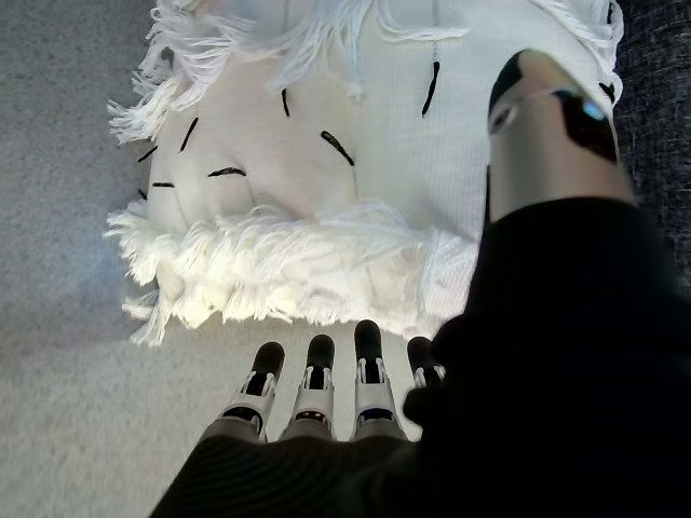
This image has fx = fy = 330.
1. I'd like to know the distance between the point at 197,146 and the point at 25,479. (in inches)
12.5 inches
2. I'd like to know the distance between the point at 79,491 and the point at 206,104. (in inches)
13.9 inches
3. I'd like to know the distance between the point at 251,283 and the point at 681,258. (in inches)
10.5 inches
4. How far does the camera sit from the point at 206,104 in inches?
8.7 inches
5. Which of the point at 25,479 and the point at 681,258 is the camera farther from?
The point at 25,479
